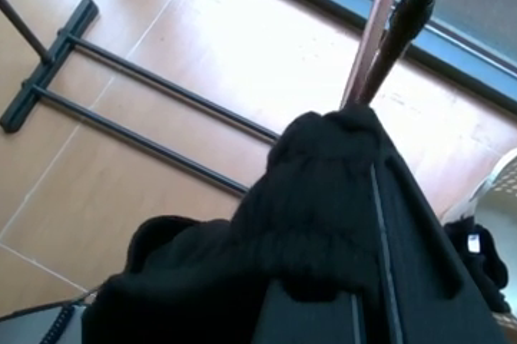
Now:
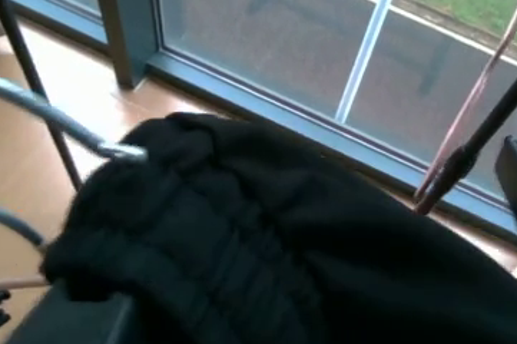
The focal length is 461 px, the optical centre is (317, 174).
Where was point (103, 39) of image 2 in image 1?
out of view
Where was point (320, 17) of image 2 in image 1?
out of view
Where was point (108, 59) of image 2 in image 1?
out of view
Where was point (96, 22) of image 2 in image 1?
out of view
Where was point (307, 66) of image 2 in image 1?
out of view
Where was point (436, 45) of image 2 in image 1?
out of view
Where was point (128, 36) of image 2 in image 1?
out of view
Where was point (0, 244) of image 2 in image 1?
out of view
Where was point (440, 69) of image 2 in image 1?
out of view
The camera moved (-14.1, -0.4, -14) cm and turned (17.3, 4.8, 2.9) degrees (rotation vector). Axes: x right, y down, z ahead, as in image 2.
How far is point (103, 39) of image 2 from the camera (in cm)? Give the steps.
Same point in image 1: out of view, so can't triangulate
Depth by eye ≈ 158.0 cm
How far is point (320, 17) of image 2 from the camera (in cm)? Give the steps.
Same point in image 1: out of view, so can't triangulate
Depth by eye ≈ 126.5 cm
